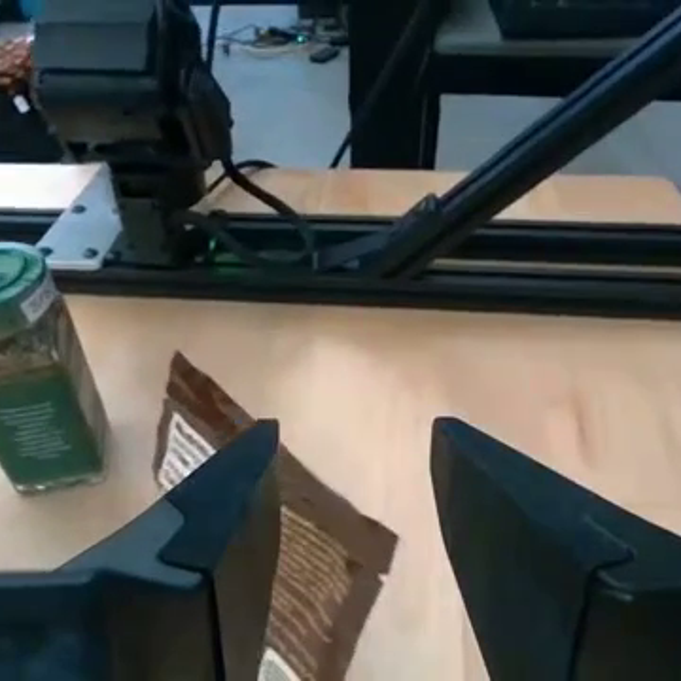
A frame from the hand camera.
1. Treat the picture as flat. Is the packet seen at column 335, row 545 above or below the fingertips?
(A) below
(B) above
(A) below
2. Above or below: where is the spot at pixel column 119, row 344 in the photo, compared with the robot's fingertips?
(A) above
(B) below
(A) above
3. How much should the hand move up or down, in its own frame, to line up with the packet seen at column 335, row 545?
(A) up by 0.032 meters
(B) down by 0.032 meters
(B) down by 0.032 meters
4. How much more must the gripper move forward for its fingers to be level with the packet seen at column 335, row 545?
0.016 meters
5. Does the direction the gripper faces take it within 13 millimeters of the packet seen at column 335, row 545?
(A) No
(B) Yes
(A) No
